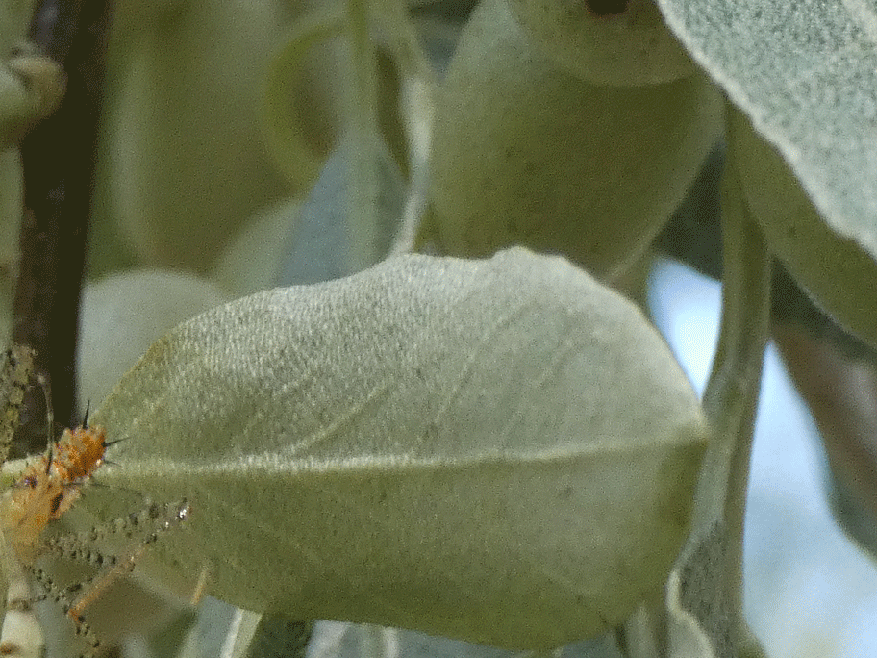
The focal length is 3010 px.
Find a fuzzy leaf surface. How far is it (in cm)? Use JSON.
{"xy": [422, 449], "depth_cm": 10.3}
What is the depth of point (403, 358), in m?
0.104
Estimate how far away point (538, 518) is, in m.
0.099
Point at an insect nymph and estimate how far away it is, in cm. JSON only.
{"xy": [32, 497], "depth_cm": 12.3}
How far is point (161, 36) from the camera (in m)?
0.171
